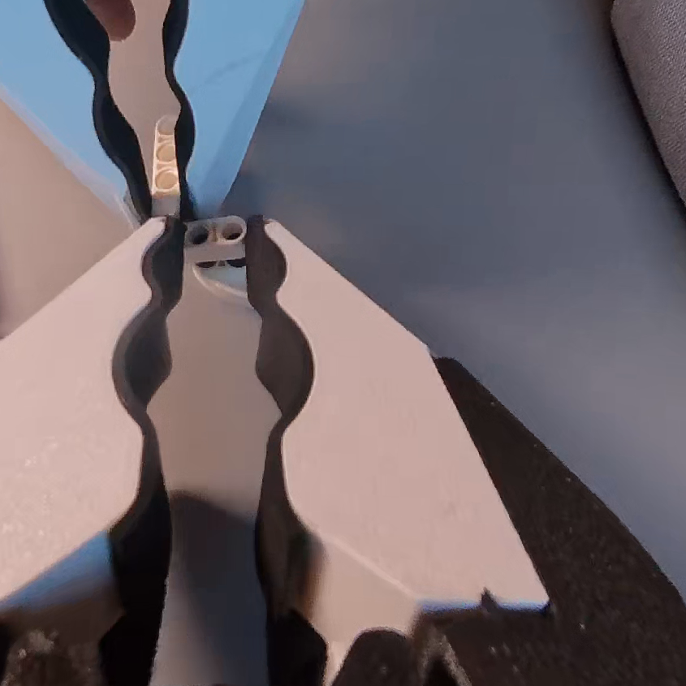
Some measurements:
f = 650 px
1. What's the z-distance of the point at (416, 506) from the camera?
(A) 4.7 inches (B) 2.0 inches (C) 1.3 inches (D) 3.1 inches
(D) 3.1 inches
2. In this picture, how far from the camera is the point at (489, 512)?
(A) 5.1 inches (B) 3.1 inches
(B) 3.1 inches
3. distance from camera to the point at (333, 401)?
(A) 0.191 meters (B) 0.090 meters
(B) 0.090 meters
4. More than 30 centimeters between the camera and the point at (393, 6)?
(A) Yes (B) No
(B) No
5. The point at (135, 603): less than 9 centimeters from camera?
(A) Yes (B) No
(B) No
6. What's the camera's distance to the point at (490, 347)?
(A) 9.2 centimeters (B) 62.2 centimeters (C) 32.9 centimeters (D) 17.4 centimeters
(D) 17.4 centimeters
